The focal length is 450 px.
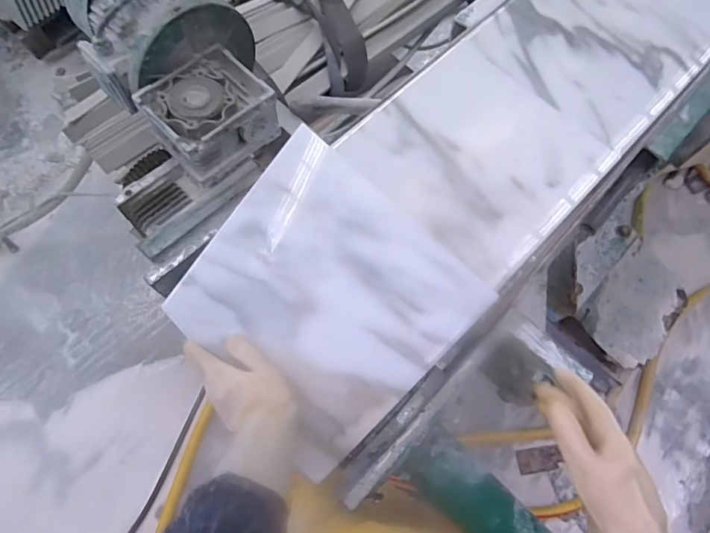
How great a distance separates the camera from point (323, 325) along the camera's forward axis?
530 millimetres

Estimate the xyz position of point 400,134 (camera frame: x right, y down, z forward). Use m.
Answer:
(0.064, -0.187, 0.645)

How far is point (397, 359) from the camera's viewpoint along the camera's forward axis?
496mm

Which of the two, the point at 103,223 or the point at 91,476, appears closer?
the point at 91,476

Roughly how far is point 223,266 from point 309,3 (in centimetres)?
65.2

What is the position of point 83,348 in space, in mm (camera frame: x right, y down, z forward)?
(-770, 234, 1286)

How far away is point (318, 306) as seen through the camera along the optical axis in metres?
0.54

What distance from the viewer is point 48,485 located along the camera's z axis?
1158 millimetres

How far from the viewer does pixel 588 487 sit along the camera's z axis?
16.12 inches

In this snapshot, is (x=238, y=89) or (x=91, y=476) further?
(x=91, y=476)

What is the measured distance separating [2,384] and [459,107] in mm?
1347

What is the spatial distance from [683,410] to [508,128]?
3.592ft

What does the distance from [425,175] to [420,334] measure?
0.23 metres

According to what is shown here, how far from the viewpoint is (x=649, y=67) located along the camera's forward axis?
69.7 cm

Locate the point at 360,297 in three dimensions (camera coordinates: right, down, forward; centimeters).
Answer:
(0.6, 3.6, 52.0)

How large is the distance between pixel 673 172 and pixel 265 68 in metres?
1.37

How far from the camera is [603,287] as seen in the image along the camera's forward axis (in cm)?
96.3

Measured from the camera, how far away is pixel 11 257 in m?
1.34

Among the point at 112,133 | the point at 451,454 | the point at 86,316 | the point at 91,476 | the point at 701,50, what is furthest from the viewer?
the point at 86,316

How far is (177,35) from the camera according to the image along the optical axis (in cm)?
58.5

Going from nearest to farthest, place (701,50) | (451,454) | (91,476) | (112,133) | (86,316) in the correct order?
1. (451,454)
2. (701,50)
3. (112,133)
4. (91,476)
5. (86,316)

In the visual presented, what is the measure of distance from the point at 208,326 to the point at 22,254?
1.12 m

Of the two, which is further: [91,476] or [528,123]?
[91,476]
